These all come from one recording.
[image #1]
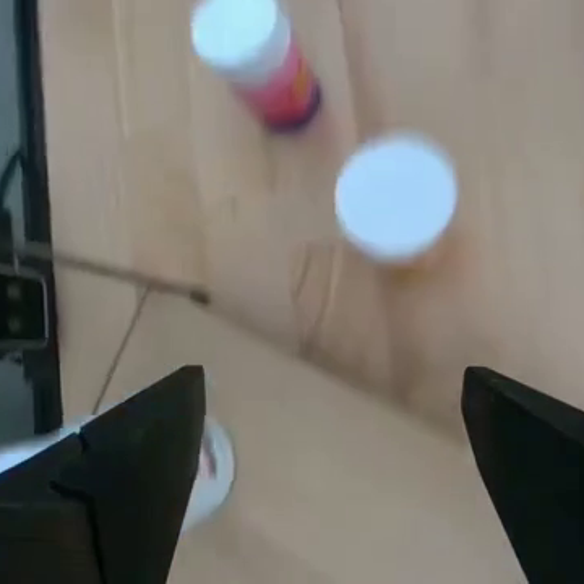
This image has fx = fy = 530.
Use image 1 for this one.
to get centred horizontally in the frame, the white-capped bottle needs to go left.
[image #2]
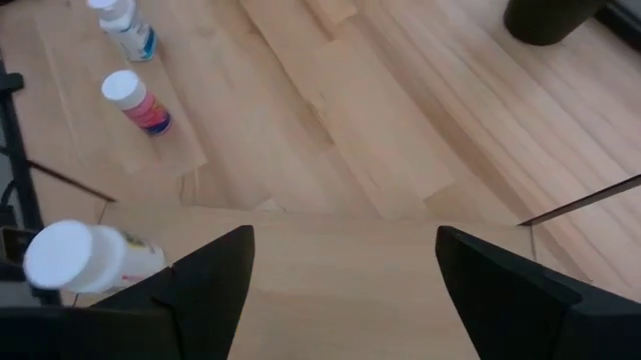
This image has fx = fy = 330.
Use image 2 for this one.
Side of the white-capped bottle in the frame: left.
